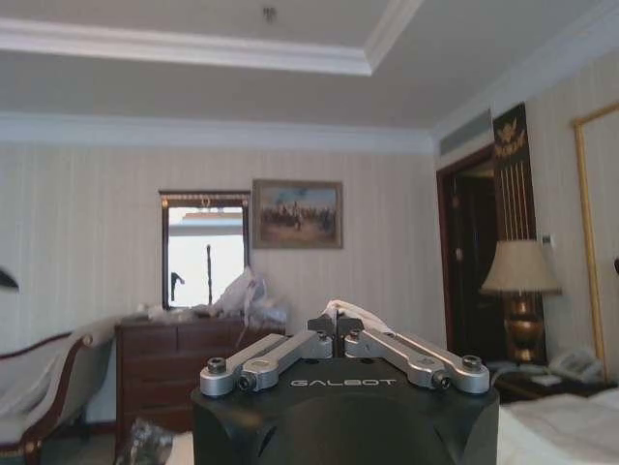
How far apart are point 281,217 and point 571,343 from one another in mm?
2241

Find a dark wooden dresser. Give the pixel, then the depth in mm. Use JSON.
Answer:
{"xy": [185, 363], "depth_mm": 2609}

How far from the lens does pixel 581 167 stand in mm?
2119

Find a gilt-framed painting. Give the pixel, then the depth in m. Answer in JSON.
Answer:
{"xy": [297, 214], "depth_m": 3.358}

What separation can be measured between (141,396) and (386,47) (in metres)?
2.733

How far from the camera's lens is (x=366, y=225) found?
3482 millimetres

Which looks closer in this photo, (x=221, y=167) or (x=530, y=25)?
(x=530, y=25)

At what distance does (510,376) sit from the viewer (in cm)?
201.6

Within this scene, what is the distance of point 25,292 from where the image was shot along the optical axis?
2857 mm

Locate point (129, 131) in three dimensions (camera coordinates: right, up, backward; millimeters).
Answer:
(-1510, 881, -3137)

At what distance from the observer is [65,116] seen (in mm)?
2992

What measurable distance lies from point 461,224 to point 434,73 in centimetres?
145.0

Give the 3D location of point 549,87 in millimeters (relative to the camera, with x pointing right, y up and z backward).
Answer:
(1471, 926, -2335)

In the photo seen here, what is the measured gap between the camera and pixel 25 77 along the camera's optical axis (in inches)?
95.17

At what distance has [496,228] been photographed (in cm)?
326.3

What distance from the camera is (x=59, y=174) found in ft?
9.822

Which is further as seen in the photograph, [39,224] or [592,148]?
[39,224]

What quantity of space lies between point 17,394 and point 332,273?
232.2cm

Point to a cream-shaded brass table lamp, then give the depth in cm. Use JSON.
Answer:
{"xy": [521, 292], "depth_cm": 216.1}

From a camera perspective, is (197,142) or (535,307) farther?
(197,142)
